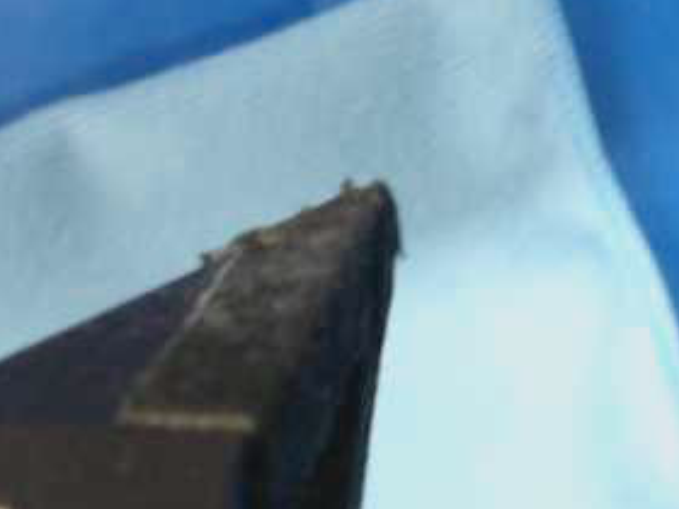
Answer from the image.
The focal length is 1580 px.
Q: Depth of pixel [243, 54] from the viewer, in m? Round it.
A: 0.27 metres
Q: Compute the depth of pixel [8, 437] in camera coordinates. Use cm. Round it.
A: 9 centimetres
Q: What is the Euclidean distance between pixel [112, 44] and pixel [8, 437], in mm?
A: 195 millimetres
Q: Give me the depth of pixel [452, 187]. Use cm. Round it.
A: 27 centimetres
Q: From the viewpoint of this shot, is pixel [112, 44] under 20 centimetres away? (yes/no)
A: No
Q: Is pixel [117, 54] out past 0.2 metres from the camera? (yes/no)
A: Yes
